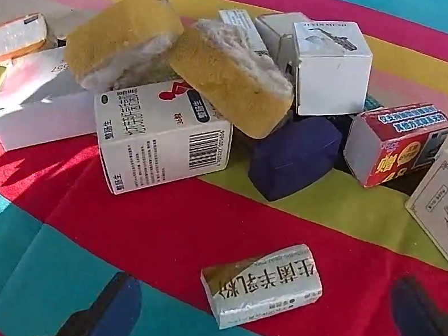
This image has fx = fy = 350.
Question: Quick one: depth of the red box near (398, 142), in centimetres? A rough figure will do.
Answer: ~18 cm

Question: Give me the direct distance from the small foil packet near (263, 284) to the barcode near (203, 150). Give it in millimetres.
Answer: ~79 mm

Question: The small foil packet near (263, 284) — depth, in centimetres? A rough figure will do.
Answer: ~13 cm

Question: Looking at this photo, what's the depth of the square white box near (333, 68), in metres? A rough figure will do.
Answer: ~0.17 m

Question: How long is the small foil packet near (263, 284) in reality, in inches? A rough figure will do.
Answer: ~2 in

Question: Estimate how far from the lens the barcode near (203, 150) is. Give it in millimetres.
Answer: ~179 mm

